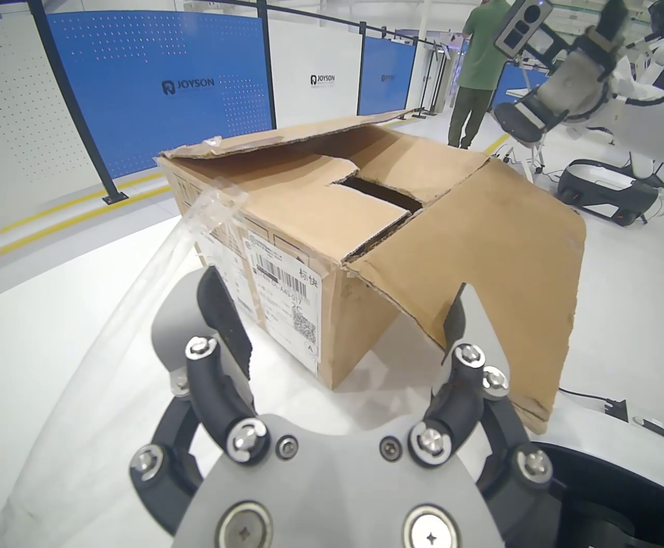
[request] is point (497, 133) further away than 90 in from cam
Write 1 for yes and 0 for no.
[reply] 1
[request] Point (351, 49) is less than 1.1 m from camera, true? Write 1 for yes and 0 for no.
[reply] 0
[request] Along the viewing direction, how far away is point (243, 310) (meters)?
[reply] It's roughly 0.301 m from the lens.
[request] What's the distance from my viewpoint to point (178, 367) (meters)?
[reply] 0.077 m, roughly.
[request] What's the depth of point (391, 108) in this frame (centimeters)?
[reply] Close to 372.0 cm.
